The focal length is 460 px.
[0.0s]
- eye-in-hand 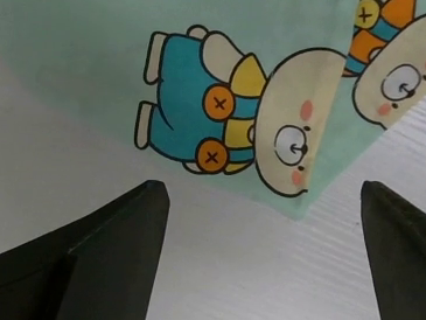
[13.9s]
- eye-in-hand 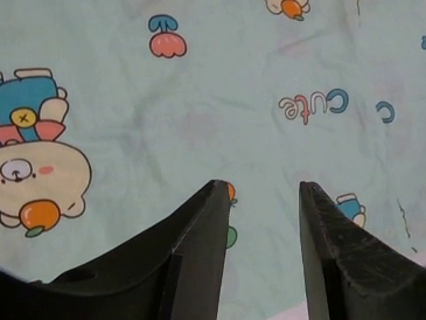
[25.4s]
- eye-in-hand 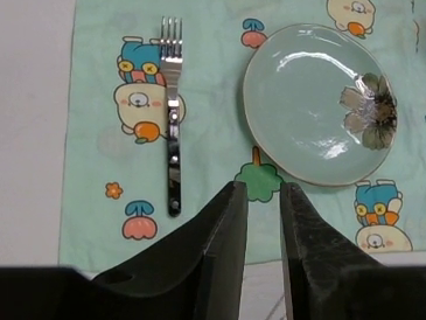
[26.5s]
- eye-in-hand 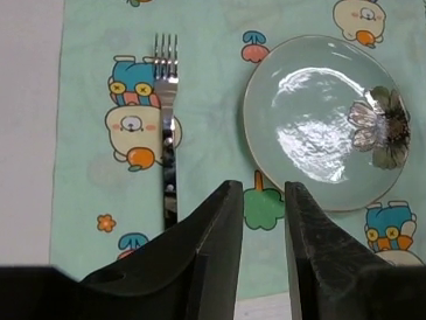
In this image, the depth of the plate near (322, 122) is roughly 0.499 metres.
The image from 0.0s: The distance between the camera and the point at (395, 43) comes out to 0.210 metres.
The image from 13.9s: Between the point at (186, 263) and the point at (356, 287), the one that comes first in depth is the point at (356, 287).
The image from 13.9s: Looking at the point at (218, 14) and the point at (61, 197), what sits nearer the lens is the point at (61, 197).
